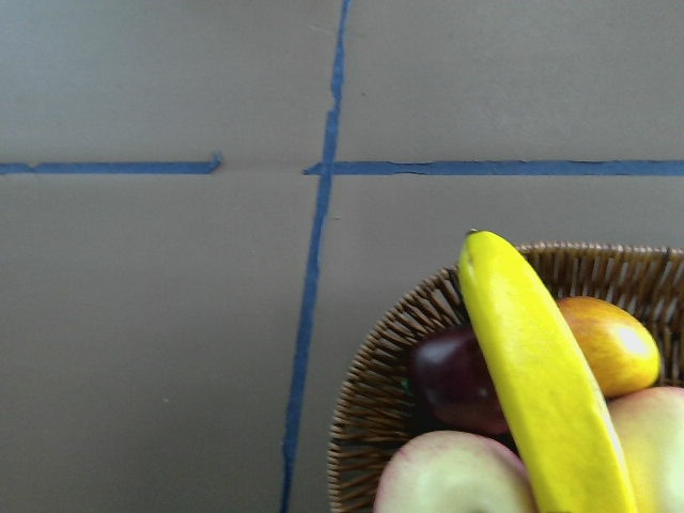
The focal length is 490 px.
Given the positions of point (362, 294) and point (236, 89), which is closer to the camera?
point (362, 294)

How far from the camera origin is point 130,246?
38.3 centimetres

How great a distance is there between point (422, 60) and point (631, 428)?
0.267m

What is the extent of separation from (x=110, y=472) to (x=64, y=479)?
3.9cm

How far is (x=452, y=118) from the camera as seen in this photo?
1.121ft

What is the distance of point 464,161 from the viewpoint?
1.091ft

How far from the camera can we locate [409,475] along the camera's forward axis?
23.1 cm

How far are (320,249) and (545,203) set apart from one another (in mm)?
151

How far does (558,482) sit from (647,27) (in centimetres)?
29.6

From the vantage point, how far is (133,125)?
40.9cm

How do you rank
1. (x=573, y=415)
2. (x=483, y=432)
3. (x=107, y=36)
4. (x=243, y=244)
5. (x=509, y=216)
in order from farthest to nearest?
(x=107, y=36) → (x=243, y=244) → (x=509, y=216) → (x=483, y=432) → (x=573, y=415)

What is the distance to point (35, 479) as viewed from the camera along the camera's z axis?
359 mm

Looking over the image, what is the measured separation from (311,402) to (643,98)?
0.946ft

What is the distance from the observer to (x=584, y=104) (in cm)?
32.1

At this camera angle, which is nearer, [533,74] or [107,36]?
[533,74]

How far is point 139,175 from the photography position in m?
0.396

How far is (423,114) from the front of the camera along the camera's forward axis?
0.347 meters

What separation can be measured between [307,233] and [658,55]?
0.258 metres

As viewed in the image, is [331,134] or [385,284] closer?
[385,284]

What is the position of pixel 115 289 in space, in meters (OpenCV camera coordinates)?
(-0.174, 0.026, 0.379)

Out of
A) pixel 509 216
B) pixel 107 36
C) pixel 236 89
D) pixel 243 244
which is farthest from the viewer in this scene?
pixel 107 36

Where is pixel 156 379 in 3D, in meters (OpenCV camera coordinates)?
(-0.134, 0.090, 0.354)

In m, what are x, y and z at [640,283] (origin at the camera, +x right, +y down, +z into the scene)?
(0.159, 0.015, 0.263)
